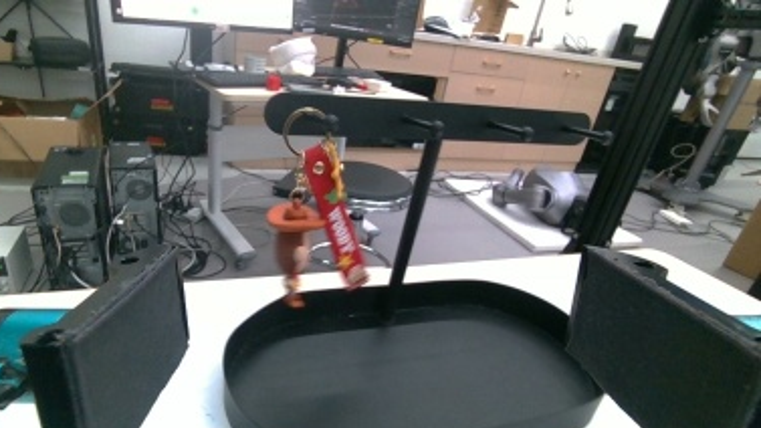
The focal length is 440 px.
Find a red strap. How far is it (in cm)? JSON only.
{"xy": [321, 166], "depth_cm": 27.3}
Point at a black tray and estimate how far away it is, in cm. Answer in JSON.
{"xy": [447, 384], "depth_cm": 32.9}
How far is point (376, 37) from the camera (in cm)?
177.9
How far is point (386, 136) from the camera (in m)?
0.284
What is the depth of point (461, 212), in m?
2.407
